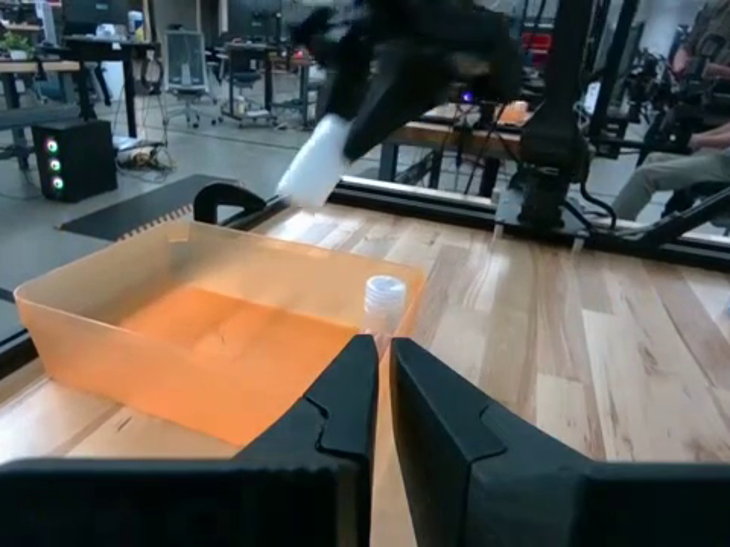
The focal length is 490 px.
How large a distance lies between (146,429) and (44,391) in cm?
8.8

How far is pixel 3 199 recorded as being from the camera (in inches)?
129.55

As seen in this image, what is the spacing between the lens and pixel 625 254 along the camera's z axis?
2.226ft

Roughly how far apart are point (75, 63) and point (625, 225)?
3386 millimetres

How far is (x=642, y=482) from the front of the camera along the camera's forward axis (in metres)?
0.036

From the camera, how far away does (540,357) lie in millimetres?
434

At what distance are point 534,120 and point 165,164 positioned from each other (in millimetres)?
3810

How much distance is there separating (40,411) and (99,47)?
3.693 metres

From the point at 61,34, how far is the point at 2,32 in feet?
1.296

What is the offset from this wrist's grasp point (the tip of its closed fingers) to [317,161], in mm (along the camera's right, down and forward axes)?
(-38, -95, 221)

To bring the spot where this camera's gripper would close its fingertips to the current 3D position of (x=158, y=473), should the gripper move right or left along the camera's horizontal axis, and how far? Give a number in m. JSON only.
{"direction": "left", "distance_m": 0.020}

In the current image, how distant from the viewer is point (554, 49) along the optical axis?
605mm

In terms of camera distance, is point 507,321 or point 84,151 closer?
point 507,321

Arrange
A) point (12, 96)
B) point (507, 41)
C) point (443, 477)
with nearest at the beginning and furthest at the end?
point (443, 477), point (507, 41), point (12, 96)

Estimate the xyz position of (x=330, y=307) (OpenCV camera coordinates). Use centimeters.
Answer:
(-3.2, 3.2, 45.3)

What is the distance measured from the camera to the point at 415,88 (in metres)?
0.318

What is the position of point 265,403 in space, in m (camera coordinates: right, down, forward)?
(-0.058, 0.076, 0.283)

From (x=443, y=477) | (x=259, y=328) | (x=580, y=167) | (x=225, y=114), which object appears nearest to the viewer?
(x=443, y=477)

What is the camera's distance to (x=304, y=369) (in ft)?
1.267

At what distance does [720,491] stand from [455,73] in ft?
1.008

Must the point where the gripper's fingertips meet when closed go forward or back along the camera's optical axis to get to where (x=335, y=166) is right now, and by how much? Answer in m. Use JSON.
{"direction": "forward", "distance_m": 0.225}

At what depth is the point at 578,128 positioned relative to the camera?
0.636 metres

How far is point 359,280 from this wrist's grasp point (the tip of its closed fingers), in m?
0.326

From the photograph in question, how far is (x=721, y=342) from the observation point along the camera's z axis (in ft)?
1.589

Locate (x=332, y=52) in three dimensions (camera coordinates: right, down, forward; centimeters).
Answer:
(-2.3, -15.4, 34.2)

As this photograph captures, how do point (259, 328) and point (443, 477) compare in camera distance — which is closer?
point (443, 477)

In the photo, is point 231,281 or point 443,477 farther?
point 231,281
